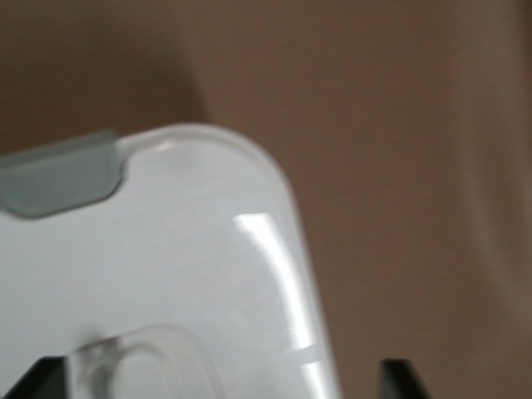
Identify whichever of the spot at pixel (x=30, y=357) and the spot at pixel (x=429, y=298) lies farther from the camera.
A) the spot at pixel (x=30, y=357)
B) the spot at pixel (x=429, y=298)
B

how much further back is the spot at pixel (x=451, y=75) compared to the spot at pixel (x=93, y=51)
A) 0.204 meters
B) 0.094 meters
B

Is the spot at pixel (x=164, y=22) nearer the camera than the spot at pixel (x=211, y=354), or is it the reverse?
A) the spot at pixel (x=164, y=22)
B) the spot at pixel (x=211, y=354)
B

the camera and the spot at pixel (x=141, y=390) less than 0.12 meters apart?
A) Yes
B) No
B

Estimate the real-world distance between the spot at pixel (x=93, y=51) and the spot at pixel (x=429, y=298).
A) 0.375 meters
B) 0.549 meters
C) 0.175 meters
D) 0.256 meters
A

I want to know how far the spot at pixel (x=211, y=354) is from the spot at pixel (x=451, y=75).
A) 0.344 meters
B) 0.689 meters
A

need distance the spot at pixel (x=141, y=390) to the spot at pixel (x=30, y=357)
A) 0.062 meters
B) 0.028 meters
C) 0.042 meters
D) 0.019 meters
A

